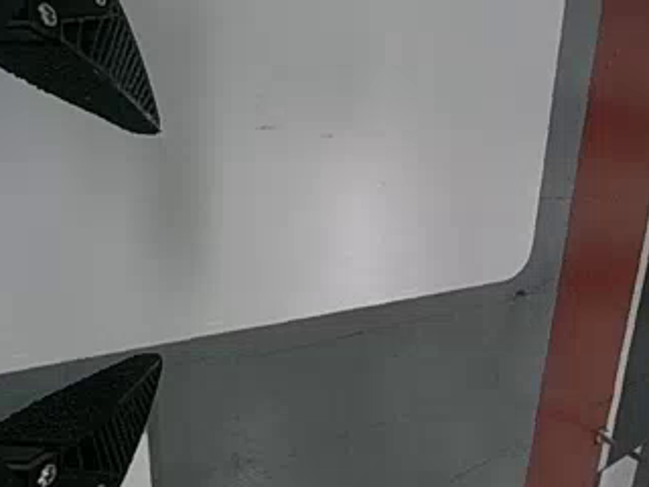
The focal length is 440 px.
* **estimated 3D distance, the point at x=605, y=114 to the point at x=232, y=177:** 227 centimeters.
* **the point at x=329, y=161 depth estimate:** 33 centimeters.
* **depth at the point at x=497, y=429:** 187 centimeters.
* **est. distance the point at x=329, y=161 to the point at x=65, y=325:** 20 centimeters.
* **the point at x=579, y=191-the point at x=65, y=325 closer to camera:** The point at x=65, y=325.
